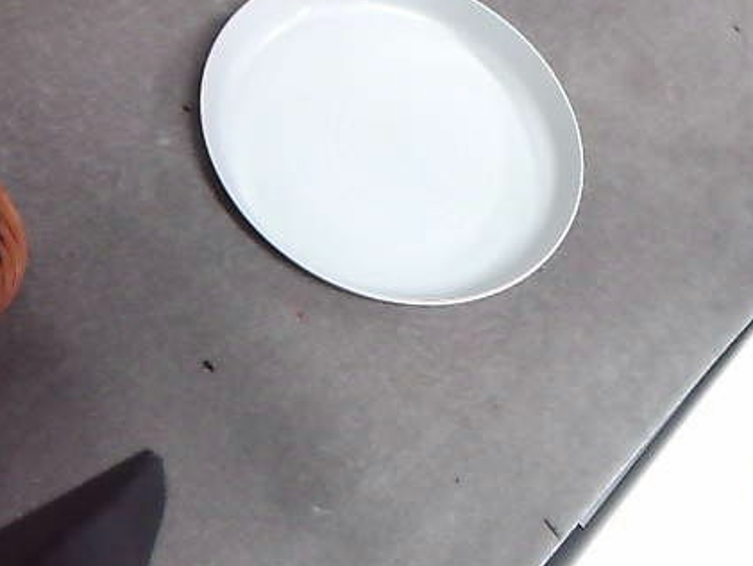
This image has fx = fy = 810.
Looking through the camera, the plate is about 15.8 inches away.
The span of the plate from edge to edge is 7.4 inches.
